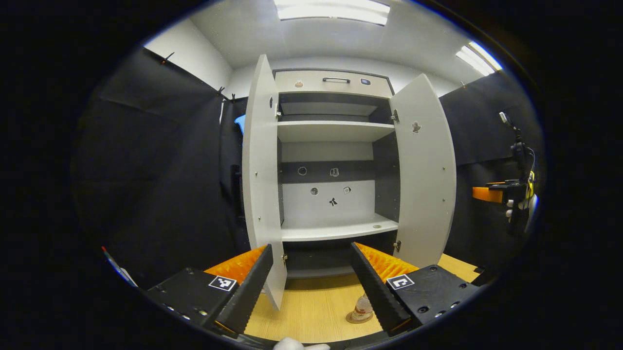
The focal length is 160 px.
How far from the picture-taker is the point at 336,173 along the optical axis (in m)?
0.768

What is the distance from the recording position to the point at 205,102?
71.7 centimetres

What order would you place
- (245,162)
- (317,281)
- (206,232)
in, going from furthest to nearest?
(206,232)
(317,281)
(245,162)

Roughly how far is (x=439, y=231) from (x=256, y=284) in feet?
1.506

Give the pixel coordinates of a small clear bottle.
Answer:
(362, 307)

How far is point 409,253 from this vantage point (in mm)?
435

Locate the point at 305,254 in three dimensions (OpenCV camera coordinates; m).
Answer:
(-0.044, 0.423, 0.683)

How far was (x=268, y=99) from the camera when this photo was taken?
0.352m

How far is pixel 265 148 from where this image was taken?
35.3 cm

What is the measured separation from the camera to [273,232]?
0.384m

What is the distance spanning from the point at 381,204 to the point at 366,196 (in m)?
0.100

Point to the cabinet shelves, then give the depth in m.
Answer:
(338, 229), 0.586 m

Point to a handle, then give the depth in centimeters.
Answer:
[335, 80], 49.5 centimeters

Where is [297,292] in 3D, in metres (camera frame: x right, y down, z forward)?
(-0.077, 0.571, 0.507)

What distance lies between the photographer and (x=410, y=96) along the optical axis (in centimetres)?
38.5

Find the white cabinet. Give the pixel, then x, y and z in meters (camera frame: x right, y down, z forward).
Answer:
(335, 161), at (0.102, -0.094, 0.767)

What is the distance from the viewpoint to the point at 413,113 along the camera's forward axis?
399 mm

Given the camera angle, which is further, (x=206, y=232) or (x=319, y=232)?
(x=206, y=232)

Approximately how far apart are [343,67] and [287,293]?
89.51 inches

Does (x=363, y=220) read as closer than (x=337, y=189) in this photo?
Yes

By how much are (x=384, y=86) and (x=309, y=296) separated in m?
1.052
